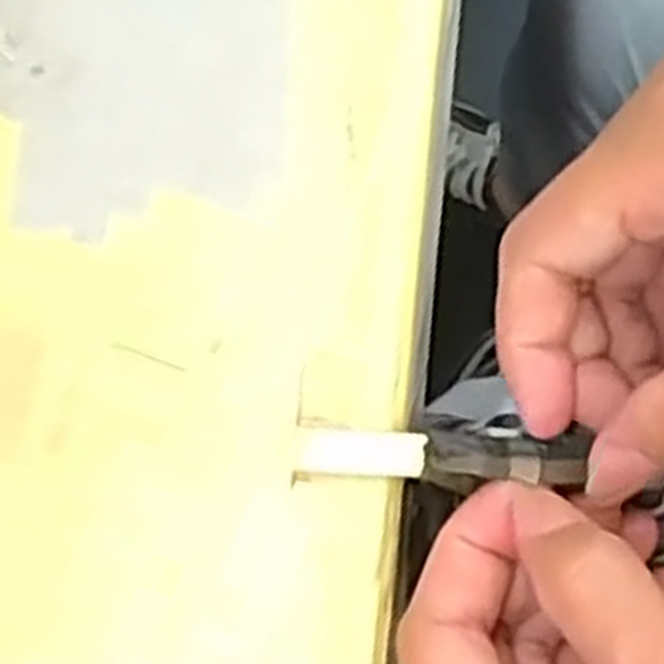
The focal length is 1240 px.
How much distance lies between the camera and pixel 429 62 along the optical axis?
28.5 cm

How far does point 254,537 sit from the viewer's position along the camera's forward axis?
10.87 inches

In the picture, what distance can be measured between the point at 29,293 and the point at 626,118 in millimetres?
139

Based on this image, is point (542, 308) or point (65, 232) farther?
point (65, 232)

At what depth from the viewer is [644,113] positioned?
0.236 meters

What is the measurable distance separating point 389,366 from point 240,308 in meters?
0.036

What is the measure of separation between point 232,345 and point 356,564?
5.5 centimetres

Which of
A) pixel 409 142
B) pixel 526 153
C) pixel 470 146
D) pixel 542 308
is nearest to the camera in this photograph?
pixel 542 308

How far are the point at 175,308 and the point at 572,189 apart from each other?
0.096 metres

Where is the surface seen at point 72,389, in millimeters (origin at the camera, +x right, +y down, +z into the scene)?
(-56, 12, 287)

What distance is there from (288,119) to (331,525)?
0.302 ft

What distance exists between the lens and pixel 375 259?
281mm

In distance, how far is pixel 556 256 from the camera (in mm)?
249

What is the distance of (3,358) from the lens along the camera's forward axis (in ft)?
0.950

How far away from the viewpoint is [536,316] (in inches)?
10.06

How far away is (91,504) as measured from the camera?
0.283 metres

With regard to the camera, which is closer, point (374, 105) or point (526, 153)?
point (374, 105)

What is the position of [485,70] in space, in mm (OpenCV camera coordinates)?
(127, -218, 1017)

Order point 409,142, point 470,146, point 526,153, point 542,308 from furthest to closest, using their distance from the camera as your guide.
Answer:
point 470,146, point 526,153, point 409,142, point 542,308

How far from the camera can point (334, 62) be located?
0.289 m

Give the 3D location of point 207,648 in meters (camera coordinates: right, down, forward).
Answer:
(-0.026, 0.067, 0.276)

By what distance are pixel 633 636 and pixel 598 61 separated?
378mm
